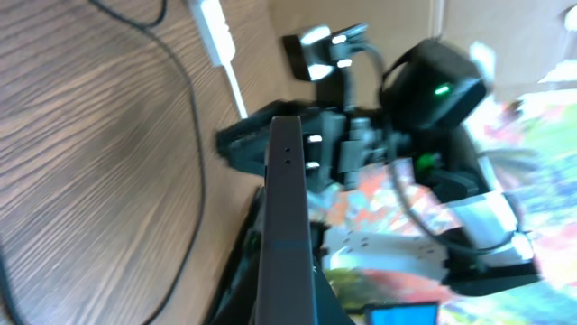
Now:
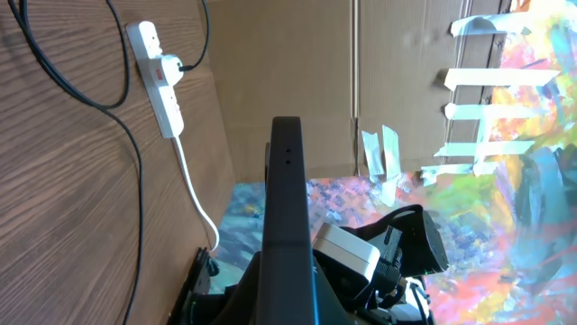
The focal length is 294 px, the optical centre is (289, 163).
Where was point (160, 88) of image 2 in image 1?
[203, 6]
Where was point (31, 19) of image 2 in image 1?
out of view
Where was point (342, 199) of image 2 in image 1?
hidden
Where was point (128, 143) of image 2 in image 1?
[173, 70]
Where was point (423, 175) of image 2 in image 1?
[521, 107]
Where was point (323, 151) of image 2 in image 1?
hidden
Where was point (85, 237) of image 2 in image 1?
[135, 170]
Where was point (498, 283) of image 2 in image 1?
out of view
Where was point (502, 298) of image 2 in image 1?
out of view
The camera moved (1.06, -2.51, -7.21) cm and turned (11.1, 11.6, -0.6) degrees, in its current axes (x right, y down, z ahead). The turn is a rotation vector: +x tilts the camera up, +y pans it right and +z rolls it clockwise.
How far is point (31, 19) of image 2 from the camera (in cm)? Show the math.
Match in image 1: out of view, so can't triangulate
Depth by eye ≈ 31.3 cm
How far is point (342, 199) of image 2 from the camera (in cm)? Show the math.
Match in image 1: hidden, so can't triangulate
Depth by eye ≈ 108.3 cm
